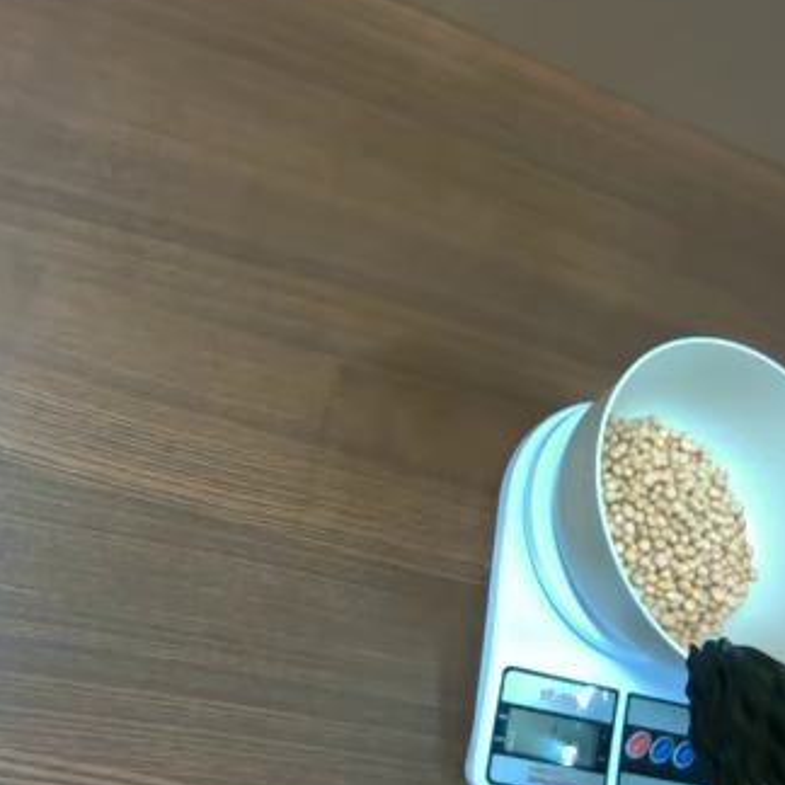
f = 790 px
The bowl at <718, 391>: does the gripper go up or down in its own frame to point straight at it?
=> down
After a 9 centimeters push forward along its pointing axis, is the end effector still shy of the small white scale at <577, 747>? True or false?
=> True.
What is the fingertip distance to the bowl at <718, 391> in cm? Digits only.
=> 38
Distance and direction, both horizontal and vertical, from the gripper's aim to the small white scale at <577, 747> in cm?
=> 11 right; 25 down
